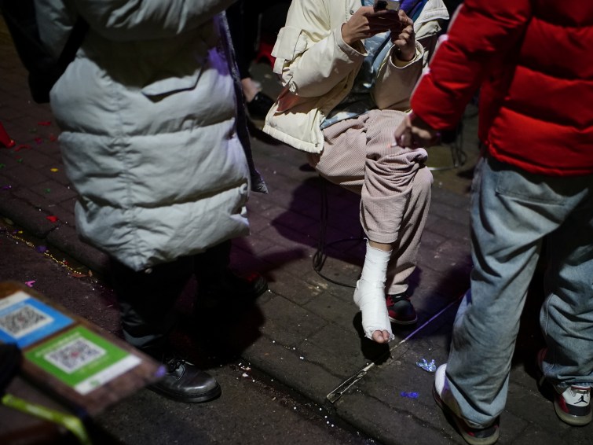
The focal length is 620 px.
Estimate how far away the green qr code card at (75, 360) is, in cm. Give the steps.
Endpoints: (24, 354), (141, 361)
True size ≈ 27.7 cm
Size in the image = √((141 − 24)² + (361 − 354)²) = 117 px
Depth = focal length × true size / size in the image = 620 × 27.7 / 117 = 146.8 cm
